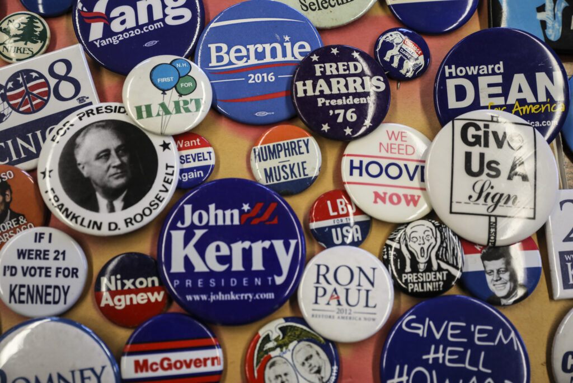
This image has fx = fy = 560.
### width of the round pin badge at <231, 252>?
roughly 2.3 inches

